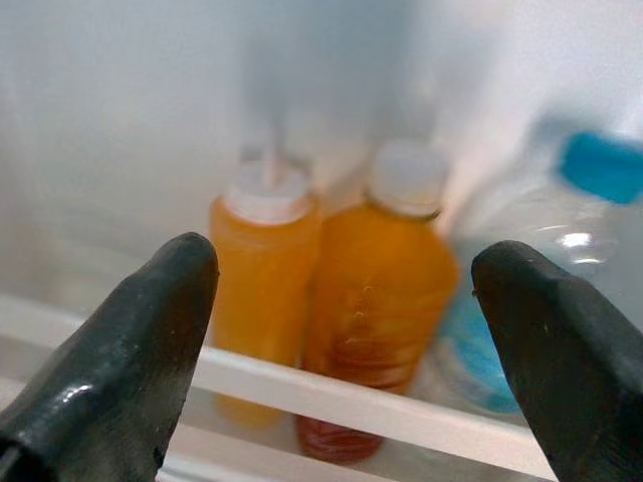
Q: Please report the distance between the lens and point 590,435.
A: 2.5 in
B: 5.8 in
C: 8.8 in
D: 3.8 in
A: A
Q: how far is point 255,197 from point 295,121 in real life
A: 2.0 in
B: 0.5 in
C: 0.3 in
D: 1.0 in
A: A
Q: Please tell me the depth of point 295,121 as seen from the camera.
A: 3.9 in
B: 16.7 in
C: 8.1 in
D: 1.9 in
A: C
